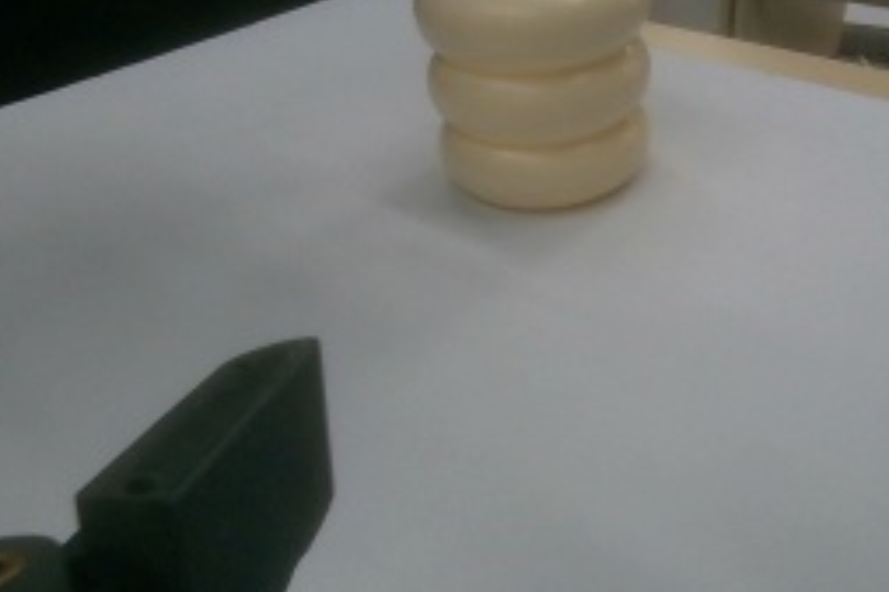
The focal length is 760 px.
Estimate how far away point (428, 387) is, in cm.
27.3
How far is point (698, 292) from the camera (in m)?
0.305
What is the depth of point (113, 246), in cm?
35.6
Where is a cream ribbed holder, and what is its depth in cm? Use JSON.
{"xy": [530, 5], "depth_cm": 29.7}
